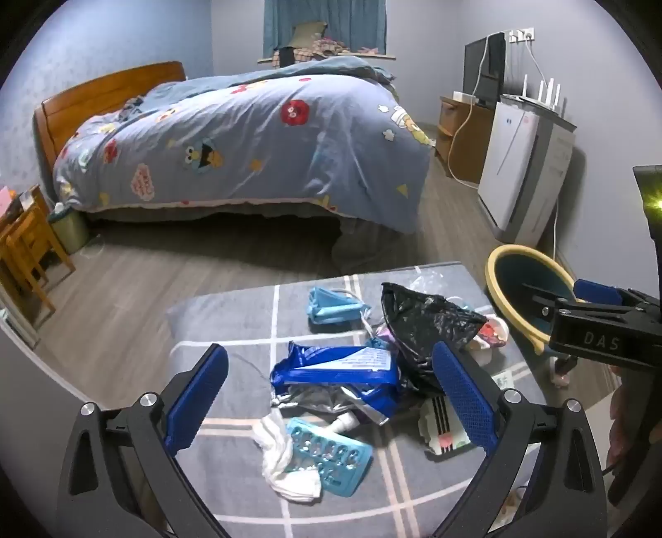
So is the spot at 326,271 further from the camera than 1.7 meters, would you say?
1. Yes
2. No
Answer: 2
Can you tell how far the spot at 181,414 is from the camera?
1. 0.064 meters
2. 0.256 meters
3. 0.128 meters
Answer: 1
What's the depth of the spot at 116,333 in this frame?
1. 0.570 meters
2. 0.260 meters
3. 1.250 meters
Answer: 1
